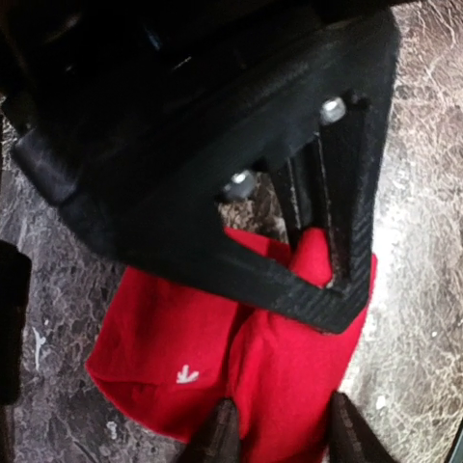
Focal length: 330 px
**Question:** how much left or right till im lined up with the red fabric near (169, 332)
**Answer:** Left: 3.5 cm.

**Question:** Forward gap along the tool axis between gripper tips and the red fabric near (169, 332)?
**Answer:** 1.3 cm.

